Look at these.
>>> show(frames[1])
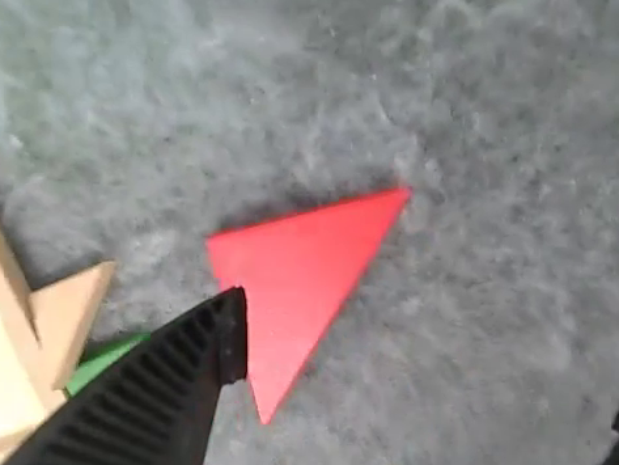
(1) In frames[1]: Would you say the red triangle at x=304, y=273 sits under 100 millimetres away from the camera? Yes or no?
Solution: no
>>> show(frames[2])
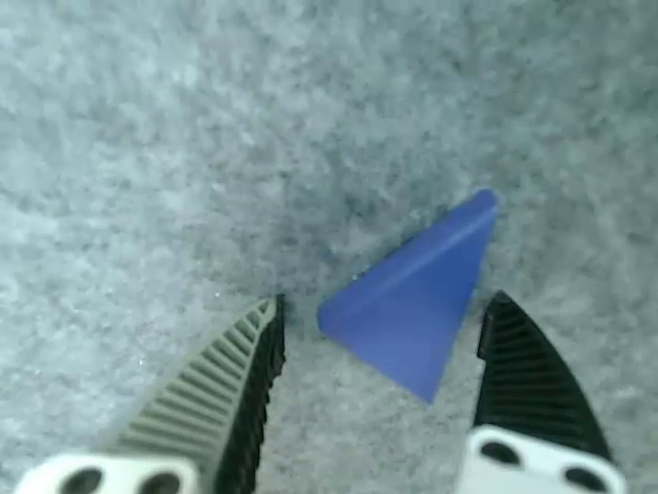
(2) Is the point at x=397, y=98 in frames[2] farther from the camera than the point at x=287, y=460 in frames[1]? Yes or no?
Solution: no
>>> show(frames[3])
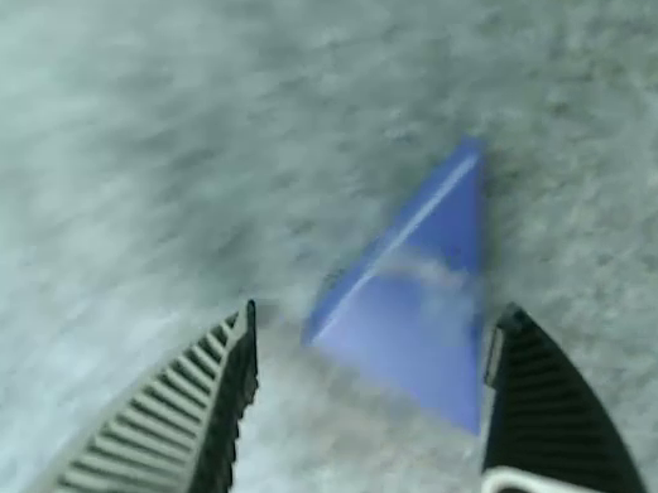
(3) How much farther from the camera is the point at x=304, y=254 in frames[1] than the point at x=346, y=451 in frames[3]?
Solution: 48 millimetres
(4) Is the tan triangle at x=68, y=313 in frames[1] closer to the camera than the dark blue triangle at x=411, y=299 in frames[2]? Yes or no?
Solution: no
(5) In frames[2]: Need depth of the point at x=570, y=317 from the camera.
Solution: ~125 millimetres
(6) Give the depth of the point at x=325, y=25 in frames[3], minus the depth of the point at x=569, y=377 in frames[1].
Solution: -99 millimetres
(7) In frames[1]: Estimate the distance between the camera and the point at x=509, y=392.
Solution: ~203 millimetres
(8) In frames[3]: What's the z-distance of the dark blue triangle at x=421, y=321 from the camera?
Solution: ~125 millimetres
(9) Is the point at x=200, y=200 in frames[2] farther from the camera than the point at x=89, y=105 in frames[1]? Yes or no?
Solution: no
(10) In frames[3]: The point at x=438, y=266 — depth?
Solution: ~119 millimetres
